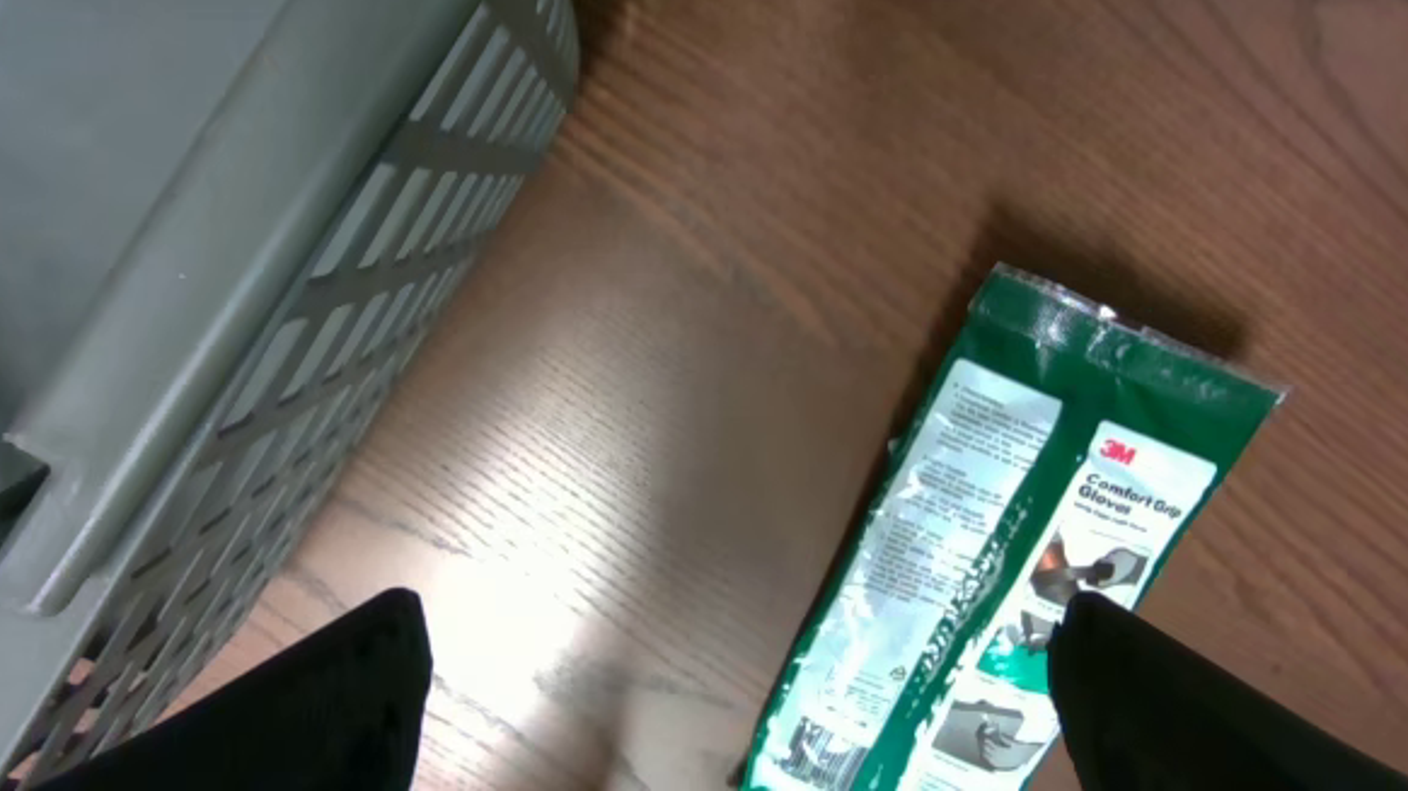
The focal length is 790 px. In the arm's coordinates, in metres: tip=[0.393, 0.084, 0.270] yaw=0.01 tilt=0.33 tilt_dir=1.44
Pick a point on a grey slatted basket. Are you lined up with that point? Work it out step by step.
Grey slatted basket: pixel (102, 630)
Where the gripper would land: (704, 349)
Offset right in the picture ≈ -0.136 m
Offset up in the picture ≈ -0.040 m
Picture right, in the arm's axes = (cos(yaw), sin(yaw)) = (cos(0.01), sin(0.01)) = (1.000, 0.010)
Picture up, in the arm's axes = (-sin(yaw), cos(yaw)) = (-0.010, 1.000)
Move = offset right * picture right + offset up * picture up = -0.136 * (1.000, 0.010) + (-0.040) * (-0.010, 1.000) = (-0.136, -0.041) m
Goal = tip + move = (0.393, 0.084) + (-0.136, -0.041) = (0.257, 0.043) m
Length of the move = sqrt((-0.136)^2 + (-0.041)^2) = 0.142 m
Lined up (within 0.02 m)? 0.142 >= 0.02, so no
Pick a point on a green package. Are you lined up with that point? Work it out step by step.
Green package: pixel (1085, 424)
Where the gripper would land: (704, 349)
Offset right in the picture ≈ 0.166 m
Offset up in the picture ≈ -0.027 m
Picture right, in the arm's axes = (cos(yaw), sin(yaw)) = (cos(0.01), sin(0.01)) = (1.000, 0.010)
Picture up, in the arm's axes = (-sin(yaw), cos(yaw)) = (-0.010, 1.000)
Move = offset right * picture right + offset up * picture up = 0.166 * (1.000, 0.010) + (-0.027) * (-0.010, 1.000) = (0.166, -0.025) m
Goal = tip + move = (0.393, 0.084) + (0.166, -0.025) = (0.559, 0.059) m
Length of the move = sqrt(0.166^2 + (-0.025)^2) = 0.168 m
Lined up (within 0.02 m)? 0.168 >= 0.02, so no
